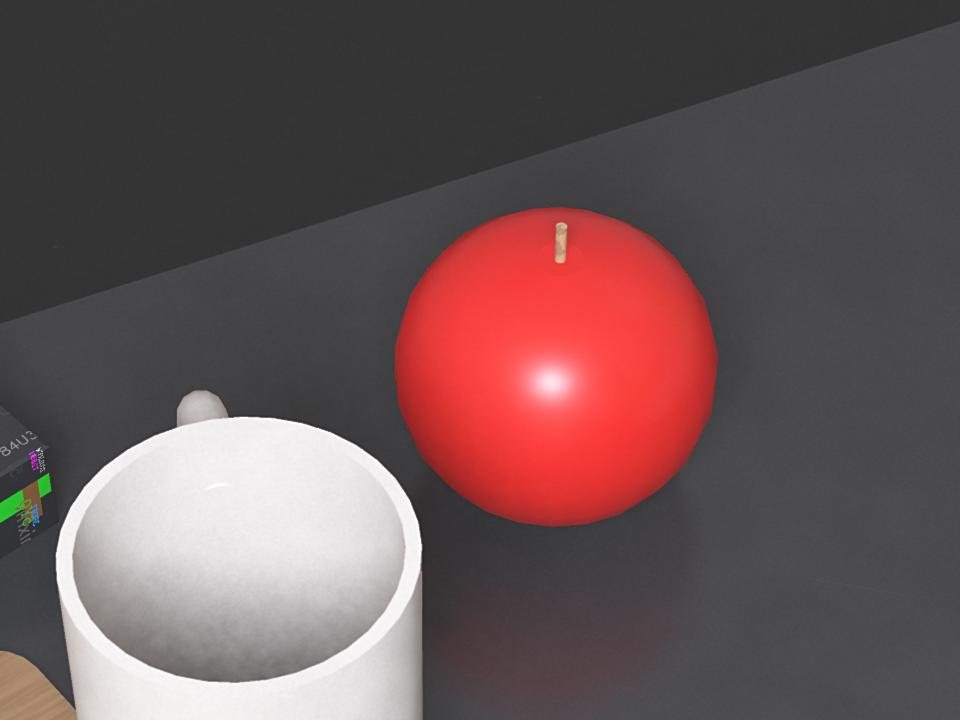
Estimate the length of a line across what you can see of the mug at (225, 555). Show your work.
Physical size ≈ 6.9 cm
Endpoints: (56, 555), (421, 555)
Apparent size = 421 - 56 = 365 px
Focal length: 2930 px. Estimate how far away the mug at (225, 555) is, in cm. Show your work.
Depth = focal length × physical size / apparent size = 2930 × 6.9 / 365 = 55.4 cm
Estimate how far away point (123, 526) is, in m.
0.582
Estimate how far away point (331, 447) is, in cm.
57.6
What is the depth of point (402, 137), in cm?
188.1
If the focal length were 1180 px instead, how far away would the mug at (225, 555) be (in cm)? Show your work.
Depth = focal length × physical size / apparent size = 1180 × 6.9 / 365 = 22.3 cm
